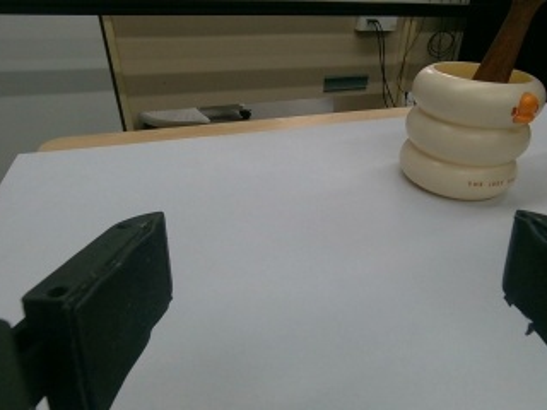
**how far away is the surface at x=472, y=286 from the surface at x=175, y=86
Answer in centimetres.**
135.2cm

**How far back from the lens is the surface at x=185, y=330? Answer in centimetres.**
20.0cm

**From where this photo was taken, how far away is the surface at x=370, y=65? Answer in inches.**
61.9in

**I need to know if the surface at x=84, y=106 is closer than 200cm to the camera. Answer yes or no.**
yes

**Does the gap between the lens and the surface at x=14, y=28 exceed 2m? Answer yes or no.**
no

